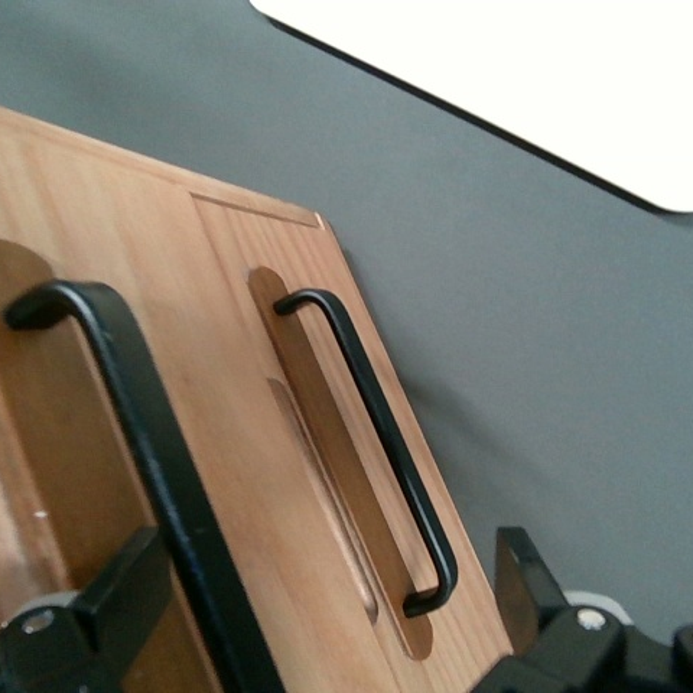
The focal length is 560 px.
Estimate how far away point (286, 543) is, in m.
0.213
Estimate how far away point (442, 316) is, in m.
0.386
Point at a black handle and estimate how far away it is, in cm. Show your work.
Location: (191, 533)
Edges: (48, 282), (272, 660)
Size in the image = √((272 − 48)² + (660 − 282)²) = 439 px
True size ≈ 11.0 cm
Distance = focal length × true size ÷ size in the image = 560 × 11.0 ÷ 439 = 14.0 cm
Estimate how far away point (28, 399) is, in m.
0.146
